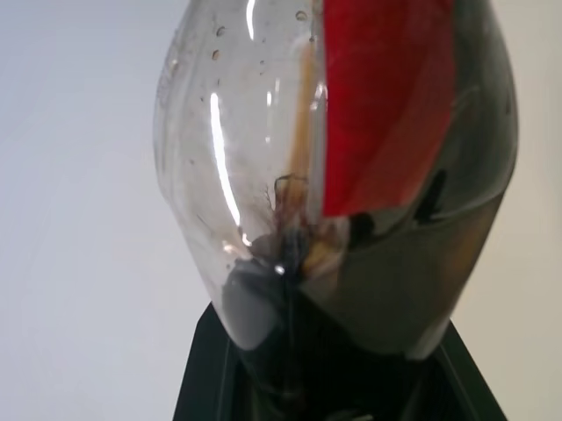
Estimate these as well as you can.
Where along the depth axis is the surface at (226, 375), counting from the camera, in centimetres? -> About 6.0 centimetres.
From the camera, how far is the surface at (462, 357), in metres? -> Its depth is about 0.070 metres.
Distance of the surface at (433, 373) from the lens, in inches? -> About 2.7 inches from the camera.
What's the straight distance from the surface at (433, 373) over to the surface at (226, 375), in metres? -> 0.041 metres or so.
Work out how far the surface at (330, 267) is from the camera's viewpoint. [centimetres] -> I'd estimate 8.6 centimetres.
